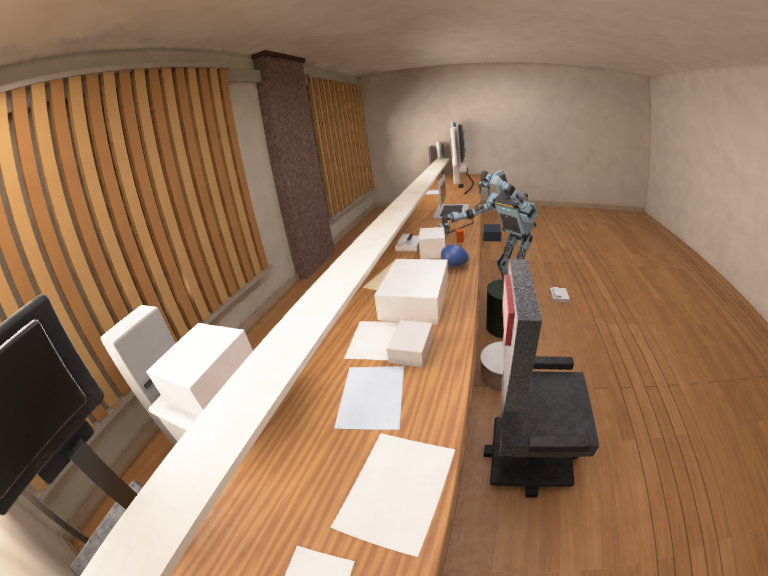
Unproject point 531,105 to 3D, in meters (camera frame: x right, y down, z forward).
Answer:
(3.429, -4.243, 6.206)

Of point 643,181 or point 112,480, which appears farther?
point 643,181

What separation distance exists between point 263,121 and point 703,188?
7683mm

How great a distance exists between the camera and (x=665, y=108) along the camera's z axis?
4.50 m

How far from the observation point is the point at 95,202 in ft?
5.89

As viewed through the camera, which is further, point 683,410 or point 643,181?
point 643,181

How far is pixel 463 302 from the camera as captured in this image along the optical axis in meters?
2.48

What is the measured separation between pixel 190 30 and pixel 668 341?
5.89 metres

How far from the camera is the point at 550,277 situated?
418.0 cm

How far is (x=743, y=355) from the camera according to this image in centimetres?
201.4

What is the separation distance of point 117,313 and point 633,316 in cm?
532.6

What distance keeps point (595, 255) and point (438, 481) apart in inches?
192.94

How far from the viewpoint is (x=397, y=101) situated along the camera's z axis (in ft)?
23.13

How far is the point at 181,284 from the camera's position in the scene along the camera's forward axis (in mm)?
2777

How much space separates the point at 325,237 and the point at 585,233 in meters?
4.97

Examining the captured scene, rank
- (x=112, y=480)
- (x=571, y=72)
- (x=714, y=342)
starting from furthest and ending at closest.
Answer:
(x=571, y=72) > (x=714, y=342) > (x=112, y=480)

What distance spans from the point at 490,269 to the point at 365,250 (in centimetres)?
271.3

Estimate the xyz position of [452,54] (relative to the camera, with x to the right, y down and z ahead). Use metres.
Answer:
(1.359, -4.633, 5.205)

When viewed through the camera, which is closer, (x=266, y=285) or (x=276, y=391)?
(x=276, y=391)

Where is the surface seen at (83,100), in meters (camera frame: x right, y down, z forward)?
(-2.497, -1.558, 1.541)

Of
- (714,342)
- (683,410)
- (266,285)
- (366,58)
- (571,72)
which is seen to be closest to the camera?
(683,410)

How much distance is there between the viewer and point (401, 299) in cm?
225.8

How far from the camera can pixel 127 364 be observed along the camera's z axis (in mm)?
1560
